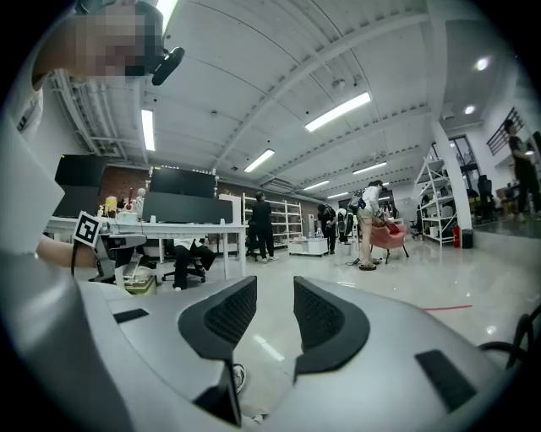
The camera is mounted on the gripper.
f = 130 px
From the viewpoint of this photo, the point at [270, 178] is 15.6 feet away.
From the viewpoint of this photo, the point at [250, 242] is 9.8 feet away.
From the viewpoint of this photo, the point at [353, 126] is 7.5 feet away.
